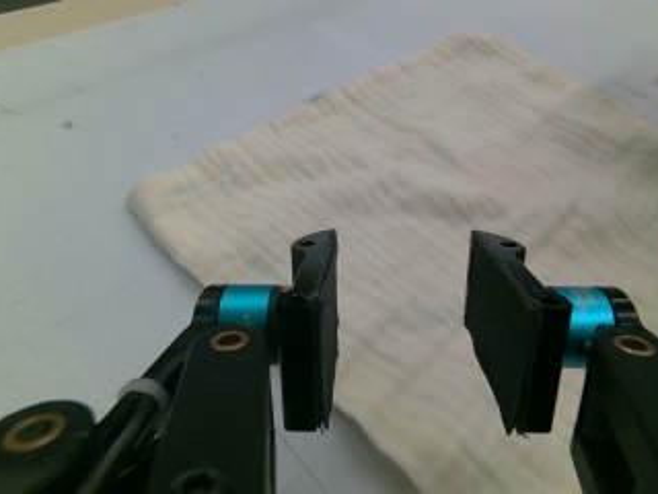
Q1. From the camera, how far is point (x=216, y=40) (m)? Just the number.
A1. 0.313

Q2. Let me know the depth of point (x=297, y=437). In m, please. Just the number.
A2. 0.151

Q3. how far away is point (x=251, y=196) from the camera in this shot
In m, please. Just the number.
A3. 0.219

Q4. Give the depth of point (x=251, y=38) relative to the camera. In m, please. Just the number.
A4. 0.318

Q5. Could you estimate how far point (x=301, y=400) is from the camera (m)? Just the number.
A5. 0.078

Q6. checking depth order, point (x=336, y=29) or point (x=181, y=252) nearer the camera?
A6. point (x=181, y=252)

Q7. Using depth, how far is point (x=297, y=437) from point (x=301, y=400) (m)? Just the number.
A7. 0.082

